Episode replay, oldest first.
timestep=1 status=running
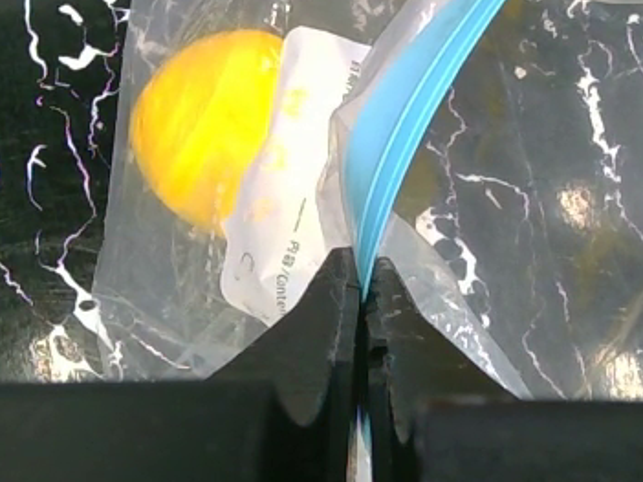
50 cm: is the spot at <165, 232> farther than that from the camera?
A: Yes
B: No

B: No

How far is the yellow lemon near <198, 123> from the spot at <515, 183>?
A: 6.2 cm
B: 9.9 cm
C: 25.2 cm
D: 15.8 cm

D: 15.8 cm

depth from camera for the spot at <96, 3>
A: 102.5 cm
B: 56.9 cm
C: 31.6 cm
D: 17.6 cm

C: 31.6 cm

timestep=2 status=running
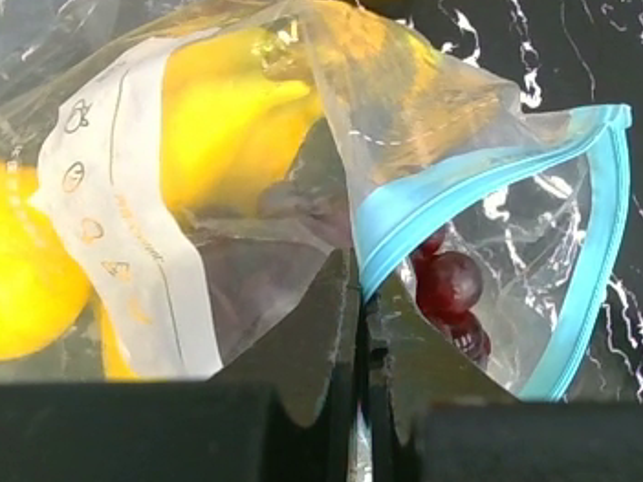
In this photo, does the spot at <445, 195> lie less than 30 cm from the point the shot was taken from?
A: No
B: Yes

B: Yes

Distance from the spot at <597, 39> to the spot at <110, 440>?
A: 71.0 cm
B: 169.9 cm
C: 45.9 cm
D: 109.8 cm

C: 45.9 cm

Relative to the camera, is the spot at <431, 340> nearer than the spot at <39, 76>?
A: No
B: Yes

B: Yes

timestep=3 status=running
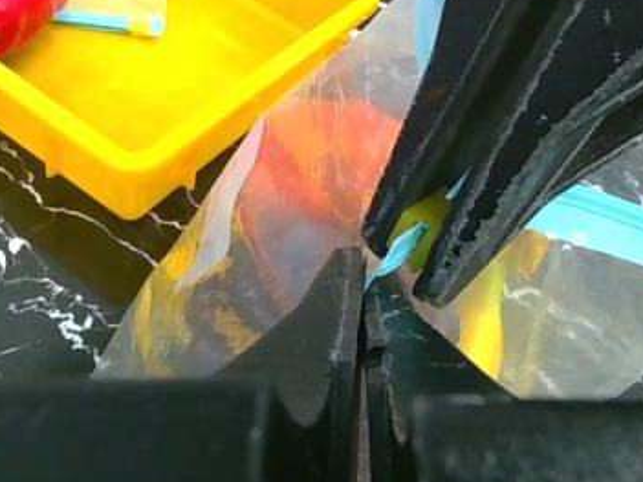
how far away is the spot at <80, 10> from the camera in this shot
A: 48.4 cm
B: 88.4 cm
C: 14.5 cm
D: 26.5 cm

A: 48.4 cm

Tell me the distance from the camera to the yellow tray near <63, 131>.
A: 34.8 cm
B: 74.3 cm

A: 34.8 cm

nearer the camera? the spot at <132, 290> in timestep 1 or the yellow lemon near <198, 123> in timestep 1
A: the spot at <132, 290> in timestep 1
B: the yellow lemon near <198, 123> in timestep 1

B: the yellow lemon near <198, 123> in timestep 1

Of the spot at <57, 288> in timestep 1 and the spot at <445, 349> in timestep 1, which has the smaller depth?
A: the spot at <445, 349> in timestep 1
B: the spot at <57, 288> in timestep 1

A: the spot at <445, 349> in timestep 1

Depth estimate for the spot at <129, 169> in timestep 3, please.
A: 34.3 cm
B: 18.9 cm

A: 34.3 cm

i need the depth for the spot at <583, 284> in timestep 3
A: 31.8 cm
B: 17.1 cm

B: 17.1 cm

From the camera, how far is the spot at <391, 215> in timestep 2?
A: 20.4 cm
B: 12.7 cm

B: 12.7 cm

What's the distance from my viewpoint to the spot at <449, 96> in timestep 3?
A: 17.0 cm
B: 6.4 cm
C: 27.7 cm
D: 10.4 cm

D: 10.4 cm

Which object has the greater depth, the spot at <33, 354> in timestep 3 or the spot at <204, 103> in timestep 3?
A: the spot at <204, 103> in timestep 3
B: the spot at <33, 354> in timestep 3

A: the spot at <204, 103> in timestep 3

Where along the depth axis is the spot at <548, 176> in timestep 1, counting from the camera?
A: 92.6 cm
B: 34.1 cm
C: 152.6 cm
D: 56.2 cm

B: 34.1 cm

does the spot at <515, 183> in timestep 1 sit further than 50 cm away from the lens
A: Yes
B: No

B: No

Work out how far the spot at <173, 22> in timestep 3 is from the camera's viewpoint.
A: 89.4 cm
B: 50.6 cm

B: 50.6 cm

